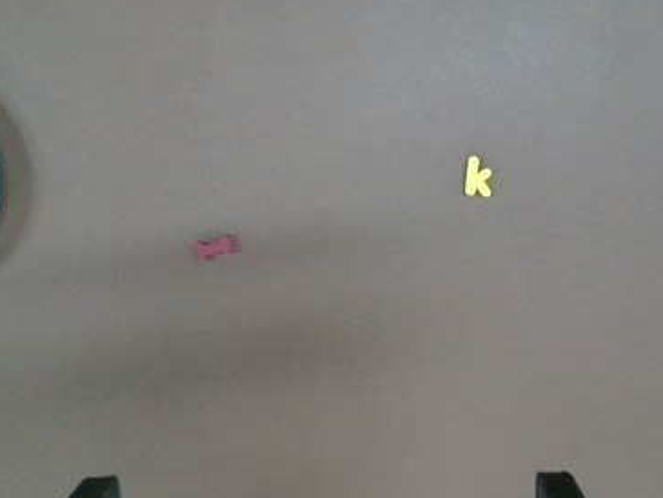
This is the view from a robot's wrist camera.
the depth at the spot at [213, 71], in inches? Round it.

24in

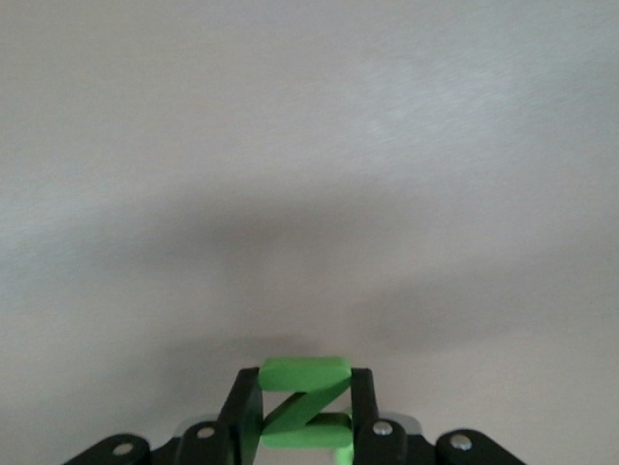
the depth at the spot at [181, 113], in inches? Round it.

8in

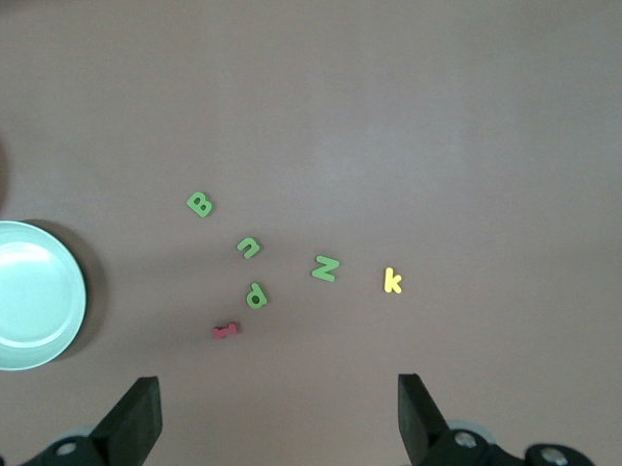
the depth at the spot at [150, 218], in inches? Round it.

21in

